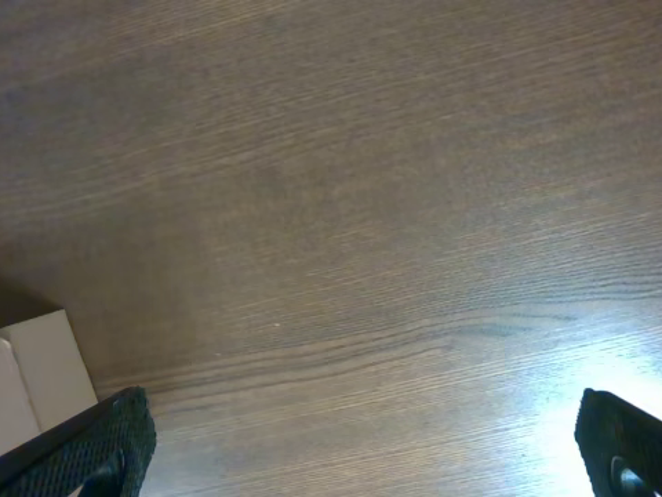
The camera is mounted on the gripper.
Camera-to-surface at x=242, y=271 range in mm? Reply in plain English. -> It's about 349 millimeters away.
Depth estimate for the surface at x=512, y=184, please. (in mm) Reply in plain English. -> Around 317 millimeters.
Estimate the camera's range to the surface at x=476, y=332. (in mm) Reply in plain English. -> Around 330 millimeters.
Compute the depth of the surface at x=432, y=367 in camera coordinates. (in mm) Reply in plain English. -> Depth: 337 millimeters.
Less than 560 millimeters from the camera: is that where the surface at x=370, y=28 is? -> yes
How distant is the surface at x=432, y=367 from the surface at x=512, y=184 in mm? Reply in plain English. -> My estimate is 150 millimeters.
The surface at x=410, y=151 is how far from the surface at x=242, y=271 in mm? Reply in plain English. -> My estimate is 156 millimeters.
